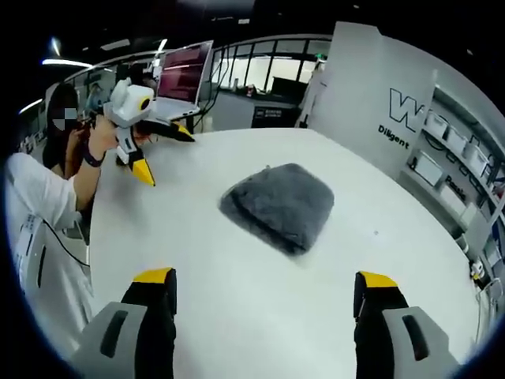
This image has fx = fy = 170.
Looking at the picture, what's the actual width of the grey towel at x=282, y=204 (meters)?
0.168 m
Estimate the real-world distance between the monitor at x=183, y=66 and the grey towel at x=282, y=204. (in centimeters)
59.1 cm
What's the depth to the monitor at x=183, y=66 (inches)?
16.0 in
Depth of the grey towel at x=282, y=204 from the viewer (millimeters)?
289 mm
